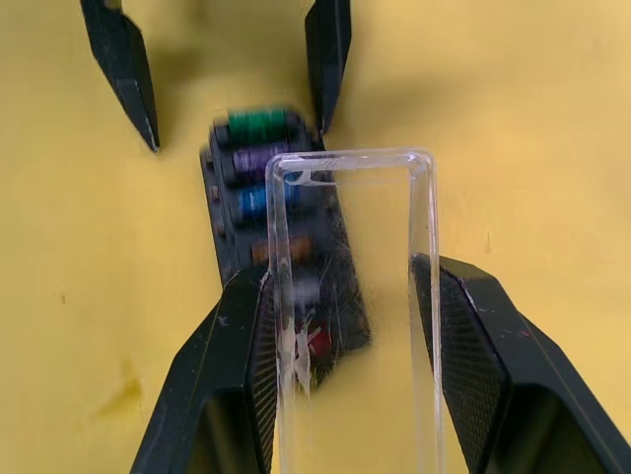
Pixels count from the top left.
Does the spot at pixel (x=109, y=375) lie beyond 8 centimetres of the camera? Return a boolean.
true
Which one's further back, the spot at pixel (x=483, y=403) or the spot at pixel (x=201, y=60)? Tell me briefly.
The spot at pixel (x=201, y=60) is the farther one.
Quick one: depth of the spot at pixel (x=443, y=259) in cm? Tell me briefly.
Its depth is about 8.9 centimetres.
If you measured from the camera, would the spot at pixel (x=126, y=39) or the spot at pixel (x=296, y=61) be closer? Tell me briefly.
Closer: the spot at pixel (x=126, y=39)
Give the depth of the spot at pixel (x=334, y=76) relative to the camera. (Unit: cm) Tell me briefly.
16.7 centimetres or so.
